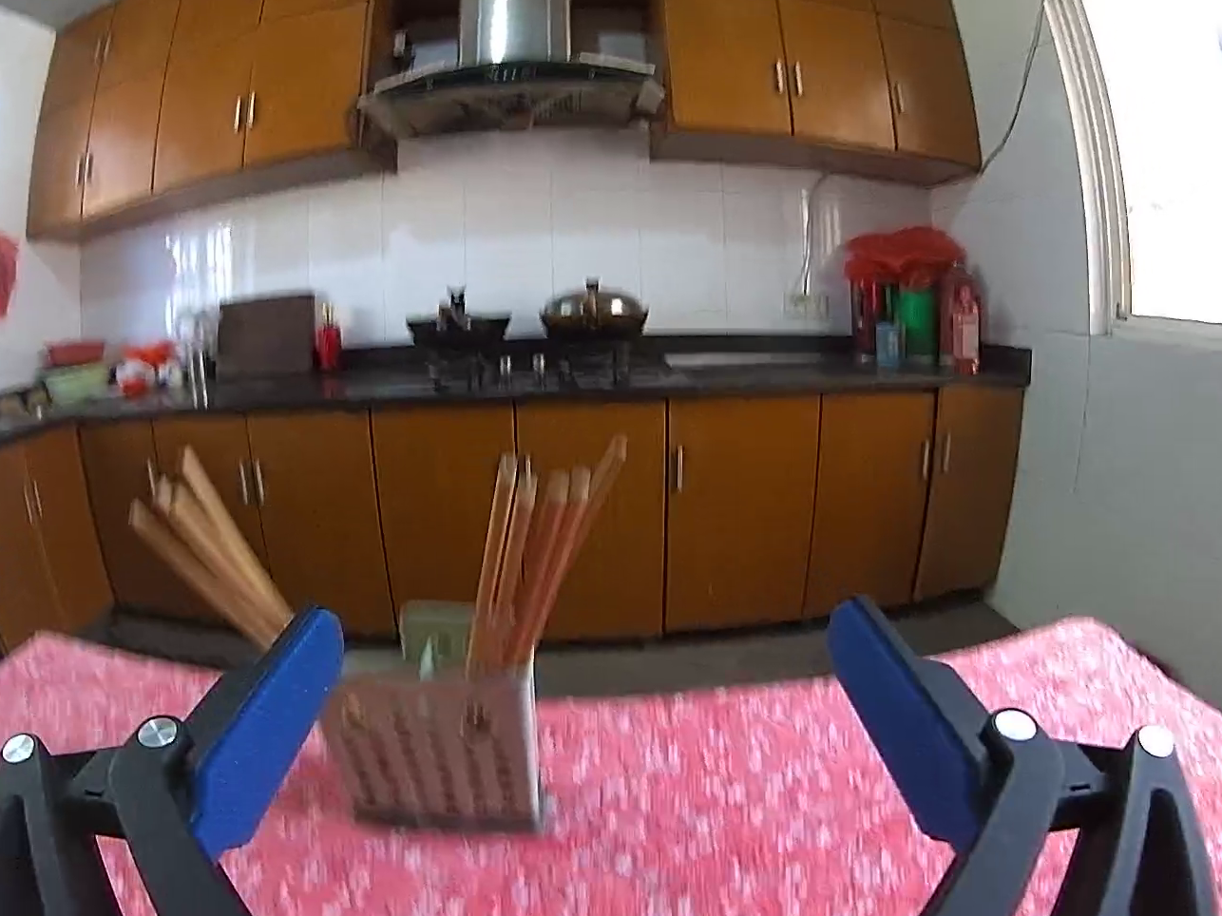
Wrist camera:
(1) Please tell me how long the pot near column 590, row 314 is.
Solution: 0.29 m
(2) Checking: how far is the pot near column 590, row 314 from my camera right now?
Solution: 1.60 m
